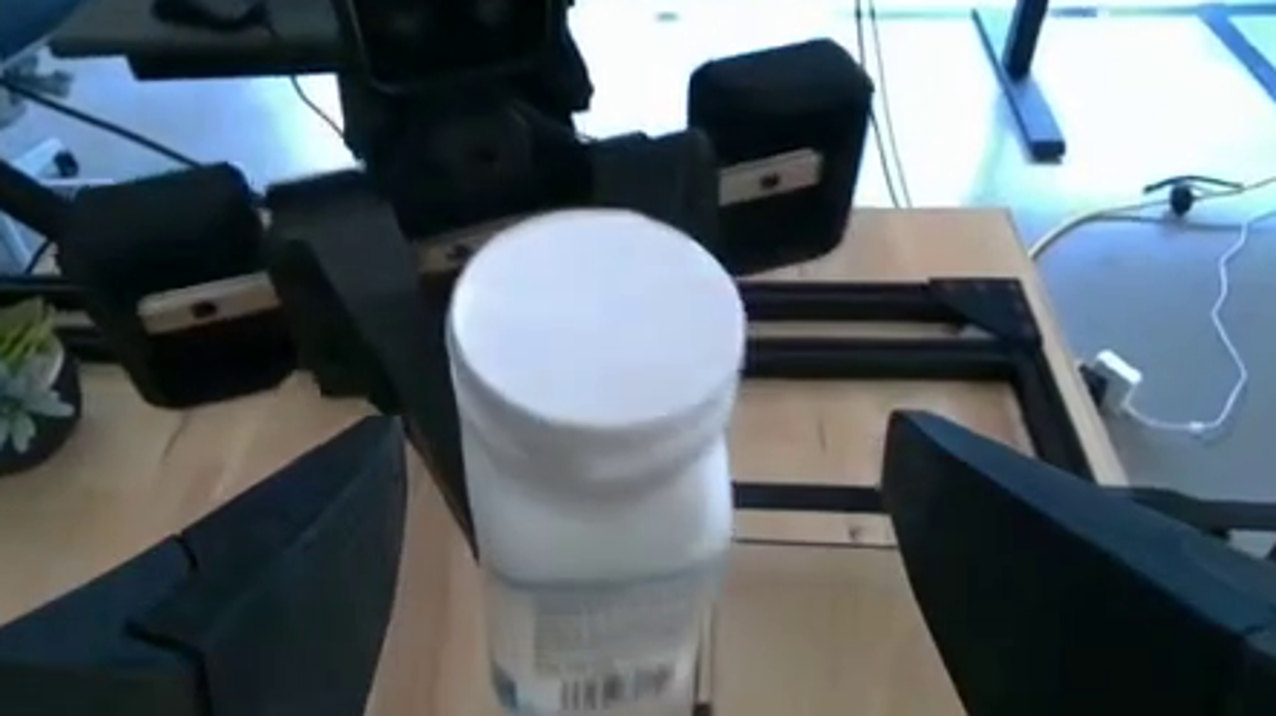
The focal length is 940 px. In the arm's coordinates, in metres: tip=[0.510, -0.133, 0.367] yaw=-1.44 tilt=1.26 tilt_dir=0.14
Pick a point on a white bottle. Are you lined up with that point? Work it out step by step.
White bottle: pixel (573, 575)
Going straight down, the gripper lands at: (662, 449)
Gap right in the picture: about -0.011 m
Gap up in the picture: about 0.001 m
Picture right, in the arm's axes = (cos(yaw), sin(yaw)) = (cos(-1.44), sin(-1.44)) = (0.130, -0.991)
Picture up, in the arm's axes = (-sin(yaw), cos(yaw)) = (0.991, 0.130)
Move = gap right * picture right + gap up * picture up = -0.011 * (0.130, -0.991) + 0.001 * (0.991, 0.130) = (0.000, 0.011) m
New position = tip + move = (0.510, -0.133) + (0.000, 0.011) = (0.510, -0.122) m
Length of the move = sqrt(0.000^2 + 0.011^2) = 0.011 m
Lined up (within 0.02 m)? 0.011 < 0.02, so yes
